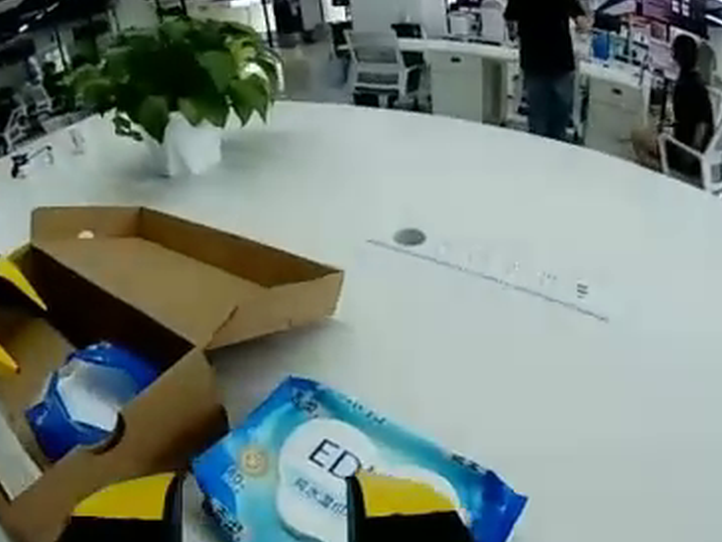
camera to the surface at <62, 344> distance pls 0.333 meters or so.
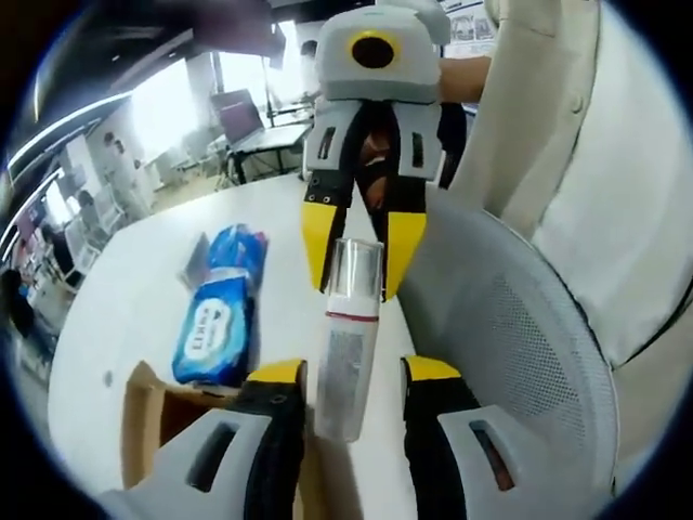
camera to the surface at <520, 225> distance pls 0.197 meters or so.
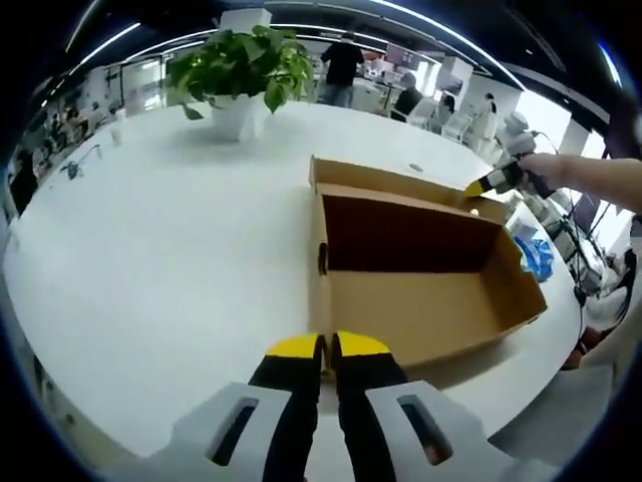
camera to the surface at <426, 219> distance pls 0.221 meters or so.
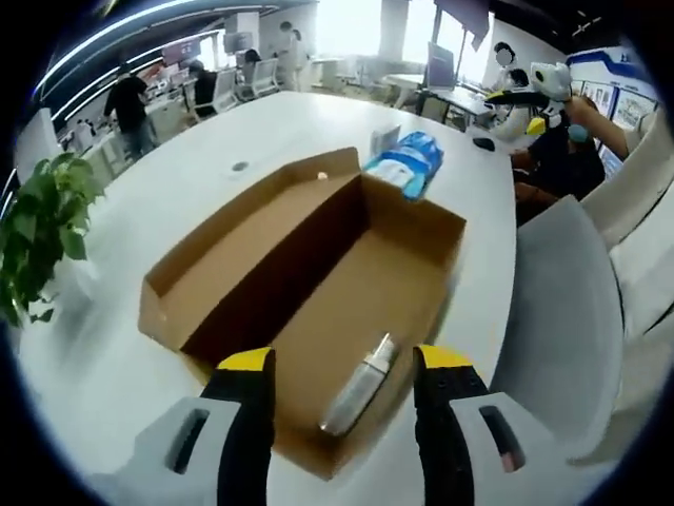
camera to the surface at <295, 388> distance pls 0.196 meters or so.
